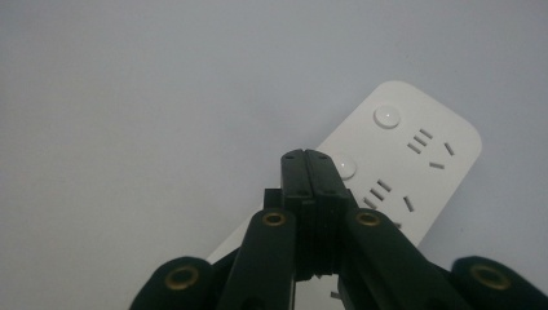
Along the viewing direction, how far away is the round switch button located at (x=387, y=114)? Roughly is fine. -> It's about 16 cm away.
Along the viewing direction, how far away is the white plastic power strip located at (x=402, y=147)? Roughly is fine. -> It's about 15 cm away.
